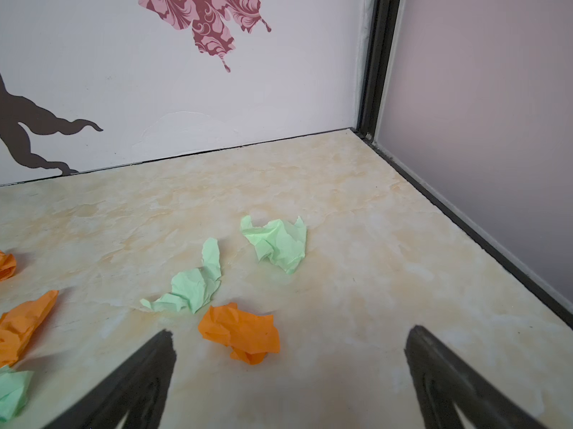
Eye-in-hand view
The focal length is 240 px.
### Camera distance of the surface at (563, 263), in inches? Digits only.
9.4

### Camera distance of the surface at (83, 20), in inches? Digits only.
12.9

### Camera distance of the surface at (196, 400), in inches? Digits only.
6.6

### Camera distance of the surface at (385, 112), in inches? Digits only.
17.9

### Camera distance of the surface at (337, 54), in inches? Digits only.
17.1

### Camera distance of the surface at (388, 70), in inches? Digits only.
16.5

